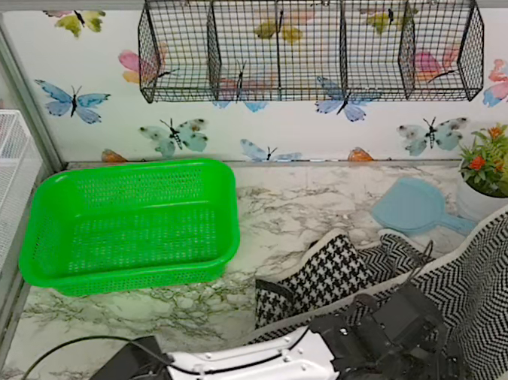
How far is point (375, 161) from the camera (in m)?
1.27
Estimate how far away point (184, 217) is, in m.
1.14
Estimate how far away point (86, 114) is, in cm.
116.9
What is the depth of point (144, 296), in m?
1.03
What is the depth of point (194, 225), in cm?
112.6
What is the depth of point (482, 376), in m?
0.84
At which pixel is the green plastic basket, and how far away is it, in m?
(96, 228), 1.123 m
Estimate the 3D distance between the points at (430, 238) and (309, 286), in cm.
27.1
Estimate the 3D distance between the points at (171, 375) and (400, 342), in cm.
27.9
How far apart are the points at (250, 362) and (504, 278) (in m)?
0.45
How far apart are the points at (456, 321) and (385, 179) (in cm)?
40.7
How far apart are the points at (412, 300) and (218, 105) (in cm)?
68.4
